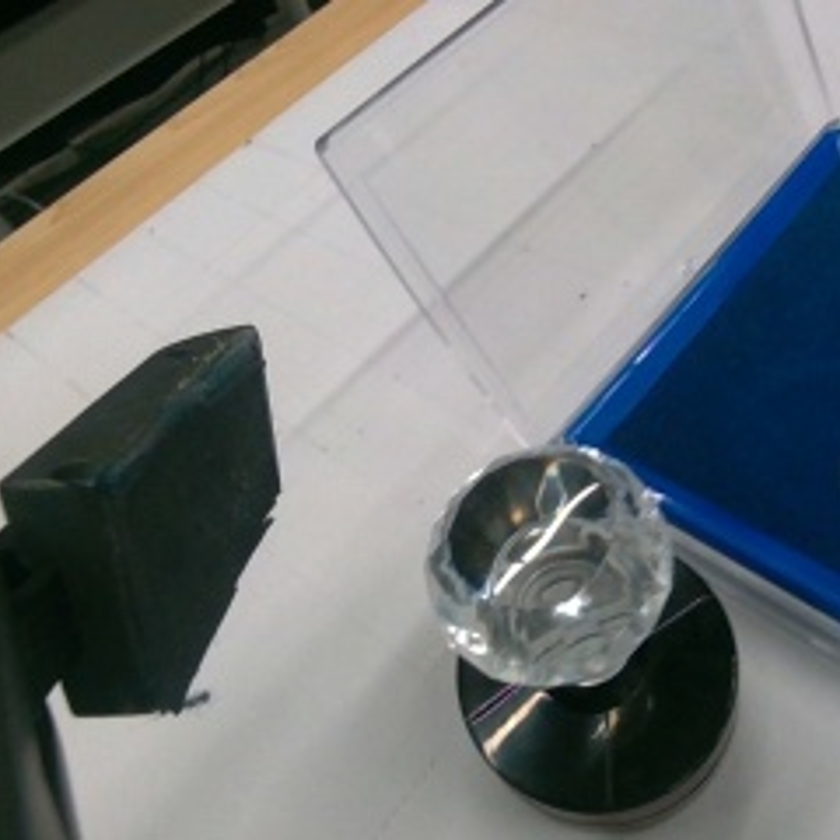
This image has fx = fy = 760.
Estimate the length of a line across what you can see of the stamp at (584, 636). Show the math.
True span ≈ 5.0 cm
Endpoints: (458, 671), (714, 601)
Span in pixels = √((714 - 458)² + (671 - 601)²) = 265 px
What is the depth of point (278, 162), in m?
0.307
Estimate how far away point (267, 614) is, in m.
0.187
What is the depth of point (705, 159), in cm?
24.0
